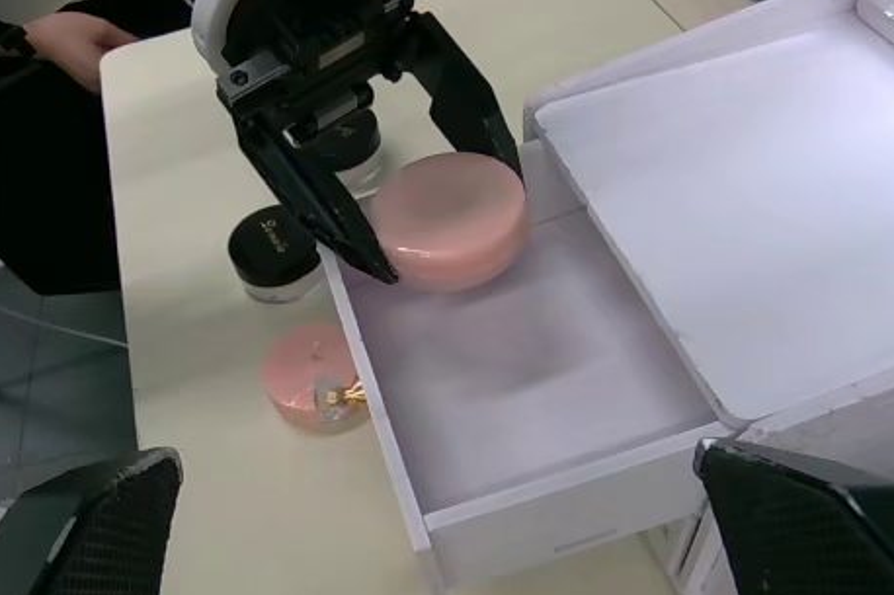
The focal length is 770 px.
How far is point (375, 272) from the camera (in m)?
0.260
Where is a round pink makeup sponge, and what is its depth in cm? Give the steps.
Pixel: (451, 223)
Edges: (383, 247), (524, 194)
Apparent size = √((524 - 383)² + (247 - 194)²) = 151 px
True size ≈ 4.9 cm
Distance = focal length · true size / apparent size = 770 · 4.9 / 151 = 25.0 cm
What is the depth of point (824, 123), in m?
0.264
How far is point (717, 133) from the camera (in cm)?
26.9
